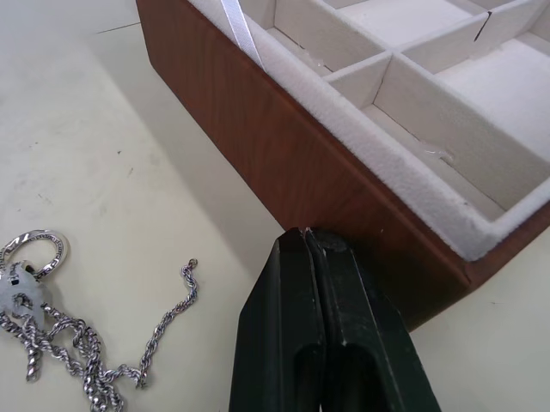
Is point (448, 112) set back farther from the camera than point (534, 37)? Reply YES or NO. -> NO
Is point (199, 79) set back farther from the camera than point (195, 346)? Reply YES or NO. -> YES
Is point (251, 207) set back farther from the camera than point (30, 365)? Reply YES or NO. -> YES
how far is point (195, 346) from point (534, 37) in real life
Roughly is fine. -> 258mm
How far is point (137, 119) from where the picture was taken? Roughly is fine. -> 153mm
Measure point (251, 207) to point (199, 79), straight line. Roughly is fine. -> 51mm
